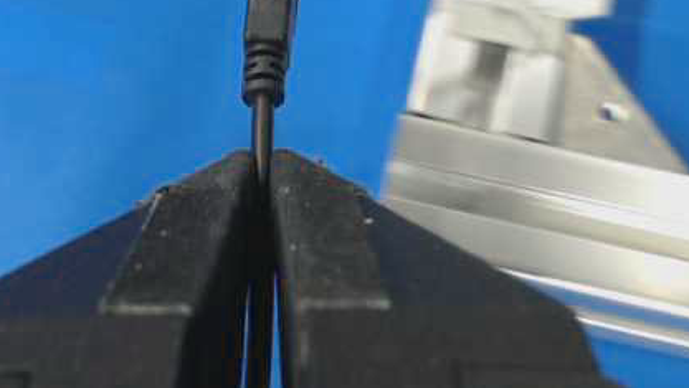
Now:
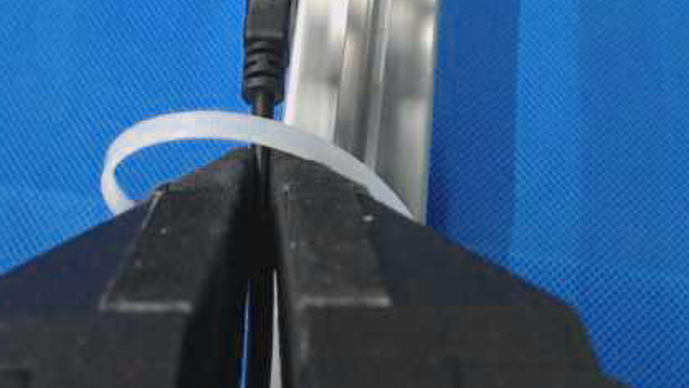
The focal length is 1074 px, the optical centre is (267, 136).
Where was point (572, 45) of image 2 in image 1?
out of view
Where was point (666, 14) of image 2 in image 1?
out of view
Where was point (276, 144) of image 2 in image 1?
moved
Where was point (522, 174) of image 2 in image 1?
out of view
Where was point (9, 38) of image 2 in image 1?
out of view
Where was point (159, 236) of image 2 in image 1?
on the gripper
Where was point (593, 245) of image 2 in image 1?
out of view
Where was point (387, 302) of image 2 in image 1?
on the gripper
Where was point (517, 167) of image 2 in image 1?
out of view
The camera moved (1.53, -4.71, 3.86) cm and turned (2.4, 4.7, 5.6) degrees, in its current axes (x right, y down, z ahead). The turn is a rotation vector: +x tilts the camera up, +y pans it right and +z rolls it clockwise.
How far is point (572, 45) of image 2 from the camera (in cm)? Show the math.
Match in image 1: out of view, so can't triangulate
Depth by eye: about 25.0 cm
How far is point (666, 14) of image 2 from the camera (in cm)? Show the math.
Match in image 1: out of view, so can't triangulate
Depth by eye: about 25.4 cm
